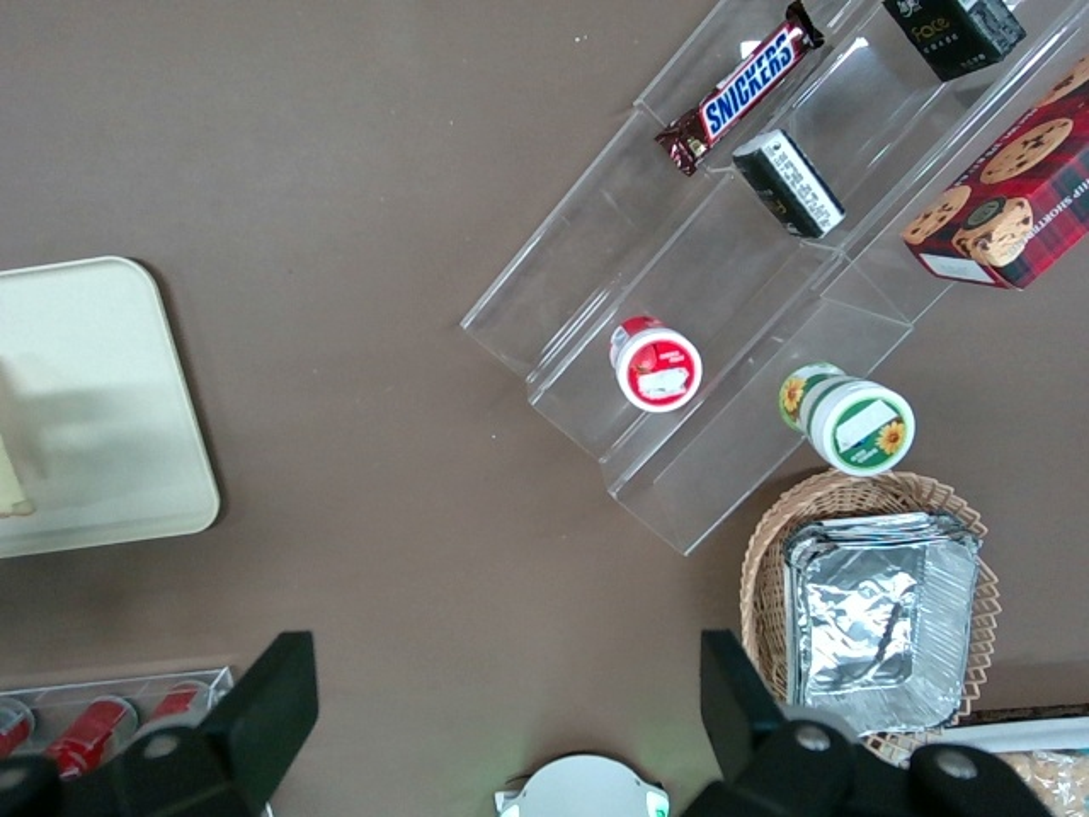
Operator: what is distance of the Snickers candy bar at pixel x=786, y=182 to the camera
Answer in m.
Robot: 0.40 meters
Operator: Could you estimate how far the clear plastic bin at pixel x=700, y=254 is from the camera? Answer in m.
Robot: 0.57 meters
